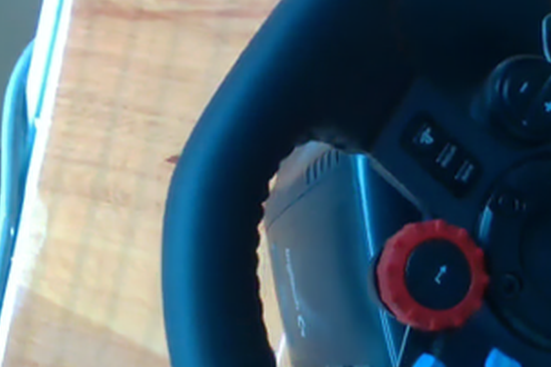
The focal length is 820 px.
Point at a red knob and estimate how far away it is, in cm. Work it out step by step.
Position in the image: (431, 264)
Edges: (423, 221), (441, 329)
Size in the image = sqrt((441 - 423)^2 + (329 - 221)^2) = 109 px
Actual size ≈ 3.4 cm
Distance from the camera = focal length * actual size / size in the image = 820 * 3.4 / 109 = 25.6 cm
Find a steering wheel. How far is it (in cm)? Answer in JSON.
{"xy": [322, 82], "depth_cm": 25.0}
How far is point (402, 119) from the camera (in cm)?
26.5
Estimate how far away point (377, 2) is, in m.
0.26
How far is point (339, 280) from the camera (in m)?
0.36
